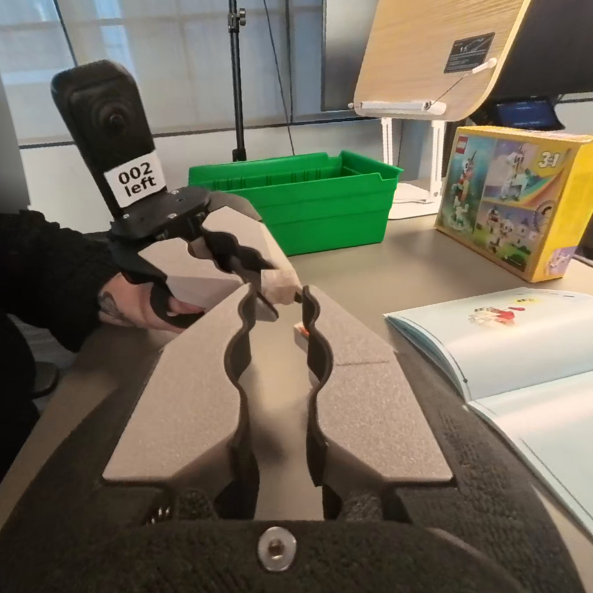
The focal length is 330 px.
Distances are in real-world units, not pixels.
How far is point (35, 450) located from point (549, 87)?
2071 mm

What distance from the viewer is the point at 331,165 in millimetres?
638

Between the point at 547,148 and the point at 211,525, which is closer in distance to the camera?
the point at 211,525

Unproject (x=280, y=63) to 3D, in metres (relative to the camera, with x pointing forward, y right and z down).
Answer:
(2.645, -0.133, -1.748)

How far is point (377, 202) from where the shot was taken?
1.564 feet

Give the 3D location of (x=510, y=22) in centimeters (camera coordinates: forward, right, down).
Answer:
(45.6, 26.5, -34.0)

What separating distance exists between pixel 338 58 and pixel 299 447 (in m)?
1.578

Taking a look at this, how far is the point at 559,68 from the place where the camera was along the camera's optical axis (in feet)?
4.953

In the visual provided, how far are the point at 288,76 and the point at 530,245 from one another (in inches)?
111.72

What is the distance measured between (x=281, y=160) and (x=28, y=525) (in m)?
0.629

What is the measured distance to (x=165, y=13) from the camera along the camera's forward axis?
2.412m

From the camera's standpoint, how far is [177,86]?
261.4 cm

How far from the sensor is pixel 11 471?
8.11 inches

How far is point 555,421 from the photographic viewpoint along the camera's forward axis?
0.739ft

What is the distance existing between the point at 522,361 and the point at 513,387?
0.022m

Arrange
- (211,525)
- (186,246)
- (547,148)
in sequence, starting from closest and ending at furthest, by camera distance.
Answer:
(211,525), (186,246), (547,148)

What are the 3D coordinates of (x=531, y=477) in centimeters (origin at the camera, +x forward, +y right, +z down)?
(19.8, 13.9, 10.8)

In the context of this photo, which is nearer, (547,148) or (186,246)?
(186,246)

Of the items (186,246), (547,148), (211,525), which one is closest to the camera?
(211,525)

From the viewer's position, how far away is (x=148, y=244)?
208 millimetres

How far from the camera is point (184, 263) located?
182 millimetres

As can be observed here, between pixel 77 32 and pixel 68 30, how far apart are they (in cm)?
6.4
